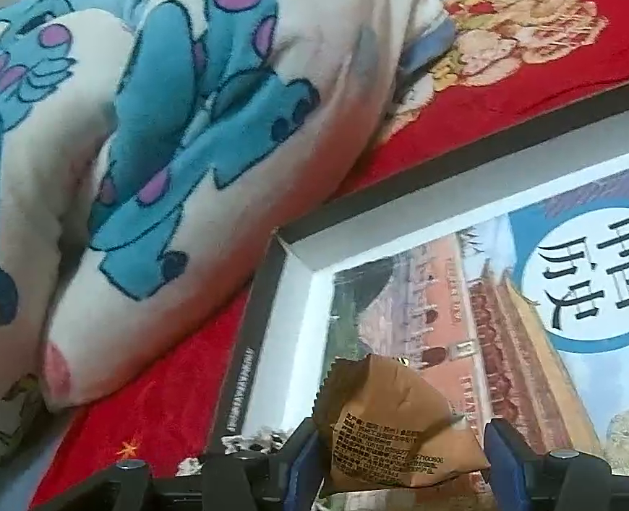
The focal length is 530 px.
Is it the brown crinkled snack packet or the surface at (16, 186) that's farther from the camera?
surface at (16, 186)
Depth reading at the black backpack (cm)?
Not visible.
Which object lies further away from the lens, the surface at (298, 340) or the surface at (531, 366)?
surface at (298, 340)
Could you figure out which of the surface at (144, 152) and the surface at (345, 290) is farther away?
surface at (144, 152)
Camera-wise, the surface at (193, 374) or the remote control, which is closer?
Not in view.
